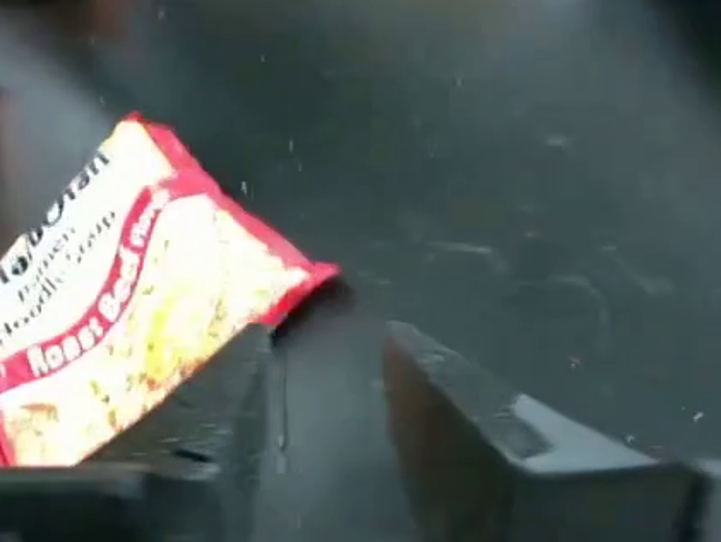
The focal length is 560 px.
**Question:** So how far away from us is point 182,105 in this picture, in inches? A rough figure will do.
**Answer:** I'd estimate 10 in.

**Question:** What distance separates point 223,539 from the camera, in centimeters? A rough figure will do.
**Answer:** Its depth is about 6 cm.

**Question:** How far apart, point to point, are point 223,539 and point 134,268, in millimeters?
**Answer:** About 148 mm.

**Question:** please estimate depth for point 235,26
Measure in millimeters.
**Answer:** 268 mm or so.

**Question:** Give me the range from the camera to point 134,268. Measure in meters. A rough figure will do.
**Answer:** It's roughly 0.19 m from the lens.

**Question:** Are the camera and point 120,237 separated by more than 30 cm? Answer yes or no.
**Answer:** no

